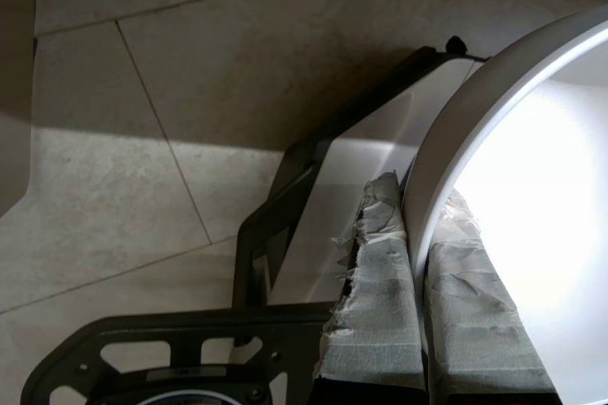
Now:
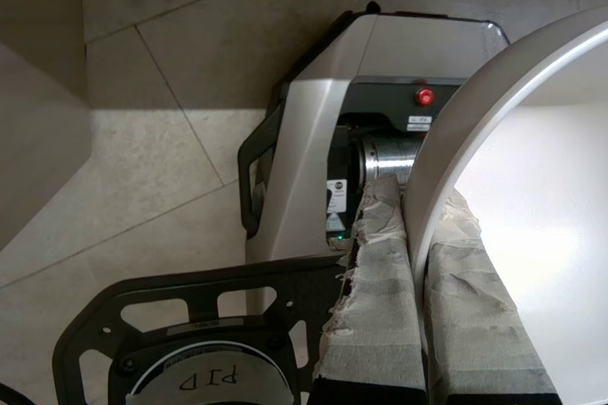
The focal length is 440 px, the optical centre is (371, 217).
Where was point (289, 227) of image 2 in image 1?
hidden
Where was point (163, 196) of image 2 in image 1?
[126, 250]
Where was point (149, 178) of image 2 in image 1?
[110, 225]
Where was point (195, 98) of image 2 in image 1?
[187, 127]
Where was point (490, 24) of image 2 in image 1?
out of view
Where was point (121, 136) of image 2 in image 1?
[77, 166]
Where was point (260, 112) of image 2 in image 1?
[274, 155]
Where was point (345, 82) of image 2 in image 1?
[412, 150]
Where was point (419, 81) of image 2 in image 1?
hidden
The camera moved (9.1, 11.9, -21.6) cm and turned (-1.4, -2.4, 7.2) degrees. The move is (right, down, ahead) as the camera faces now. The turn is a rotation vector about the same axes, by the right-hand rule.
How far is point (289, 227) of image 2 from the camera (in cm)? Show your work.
Same point in image 1: hidden, so can't triangulate
Estimated depth ≈ 71.0 cm
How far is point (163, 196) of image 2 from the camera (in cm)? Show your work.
Same point in image 1: (126, 250)
Lens distortion: small
With the camera's turn undone = (126, 250) rotated by (1.4, 2.4, -7.2) degrees = (155, 267)
Parallax in y = 267 − 196 = 71 px
Pixels from centre = 267 − 217 = 50 px
Depth = (focal length × move down − pixels from centre × move ahead) ÷ parallax = (440 × 11.9 − 50 × (-21.6)) ÷ 71 = (5236 − (-1080)) ÷ 71 = 6316 ÷ 71 = 89.0 cm
